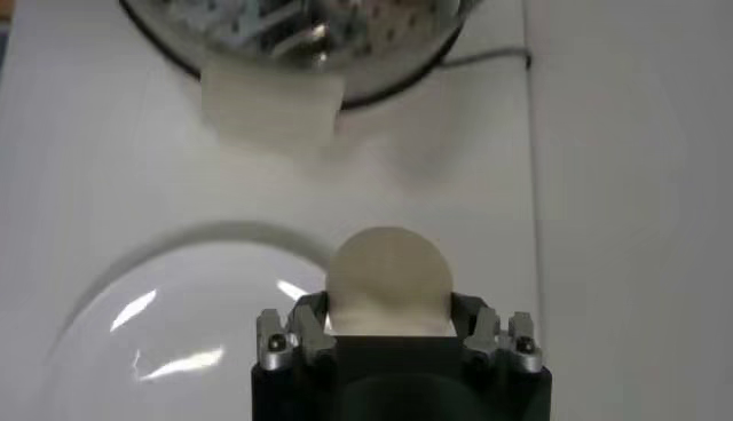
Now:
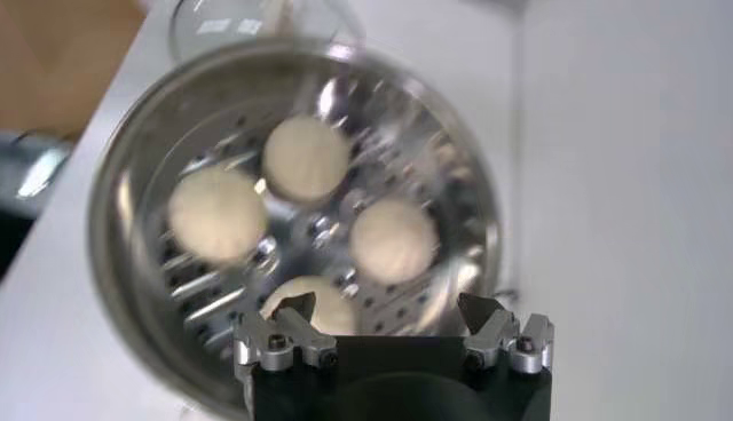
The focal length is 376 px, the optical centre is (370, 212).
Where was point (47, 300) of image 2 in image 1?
[47, 105]
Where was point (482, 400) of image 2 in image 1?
on the gripper
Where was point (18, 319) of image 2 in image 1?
[25, 124]
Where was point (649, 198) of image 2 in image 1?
out of view
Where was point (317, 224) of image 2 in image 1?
out of view
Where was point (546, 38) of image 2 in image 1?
out of view
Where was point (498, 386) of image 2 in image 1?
on the gripper
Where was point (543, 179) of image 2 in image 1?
out of view
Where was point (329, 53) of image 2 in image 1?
out of view
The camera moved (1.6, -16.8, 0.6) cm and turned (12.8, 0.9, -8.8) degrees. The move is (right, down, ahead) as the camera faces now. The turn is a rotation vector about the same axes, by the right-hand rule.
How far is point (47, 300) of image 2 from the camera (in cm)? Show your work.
Match in image 1: (47, 105)
Lens distortion: small
Without the rotation = (47, 105) rotated by (-12.8, -0.9, 8.8) degrees = (67, 145)
Shift in y = 145 - 300 = -155 px
Pixels from centre = 145 - 212 = -67 px
Depth = (focal length * move down - pixels from centre * move ahead) / shift = (376 * (-16.8) - (-67) * 0.6) / (-155) = (-6316.8 - (-40.2)) / (-155) = -6276.6 / (-155) = 40.5 cm
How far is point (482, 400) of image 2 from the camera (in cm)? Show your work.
Match in image 1: it moves with the camera, so can't triangulate
Depth by eye ~ 12.7 cm
